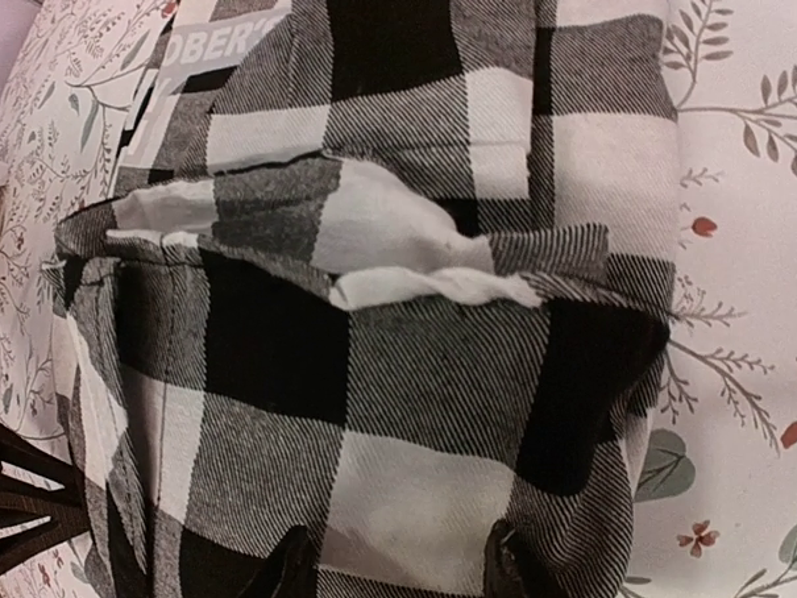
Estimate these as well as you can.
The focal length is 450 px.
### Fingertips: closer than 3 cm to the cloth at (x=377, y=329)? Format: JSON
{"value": false}

